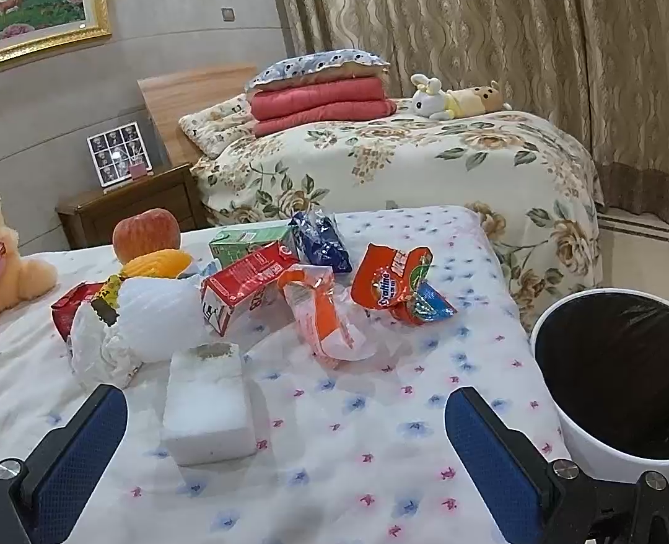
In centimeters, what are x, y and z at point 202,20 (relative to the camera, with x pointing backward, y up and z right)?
(-172.3, 143.6, -69.4)

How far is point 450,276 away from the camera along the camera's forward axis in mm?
335

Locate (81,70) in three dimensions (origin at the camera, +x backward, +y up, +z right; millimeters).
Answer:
(-1273, 934, -1110)

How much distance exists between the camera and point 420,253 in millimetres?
277

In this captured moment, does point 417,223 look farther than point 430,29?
No

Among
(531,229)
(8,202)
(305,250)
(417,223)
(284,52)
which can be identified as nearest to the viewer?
(305,250)

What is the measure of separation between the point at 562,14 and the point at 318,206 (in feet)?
5.29

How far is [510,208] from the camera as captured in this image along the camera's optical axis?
85.1cm

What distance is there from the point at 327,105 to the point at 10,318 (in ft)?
4.32

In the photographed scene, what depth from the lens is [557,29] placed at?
1.37m

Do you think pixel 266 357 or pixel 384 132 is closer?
pixel 266 357

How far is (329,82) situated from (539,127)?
812 mm

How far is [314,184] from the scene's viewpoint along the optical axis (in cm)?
120.1

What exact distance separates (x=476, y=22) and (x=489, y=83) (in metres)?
0.34

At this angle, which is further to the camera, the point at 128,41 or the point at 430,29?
the point at 430,29

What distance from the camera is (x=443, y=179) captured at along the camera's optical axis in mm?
948

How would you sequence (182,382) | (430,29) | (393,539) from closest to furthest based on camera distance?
(393,539)
(182,382)
(430,29)

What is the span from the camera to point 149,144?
4.981ft

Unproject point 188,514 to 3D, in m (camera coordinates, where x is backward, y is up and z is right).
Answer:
(-0.156, -0.124, -0.071)

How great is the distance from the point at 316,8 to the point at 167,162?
4.661 ft

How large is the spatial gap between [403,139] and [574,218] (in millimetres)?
548

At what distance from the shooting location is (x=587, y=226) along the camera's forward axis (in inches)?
30.37

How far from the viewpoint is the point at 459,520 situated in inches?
5.55
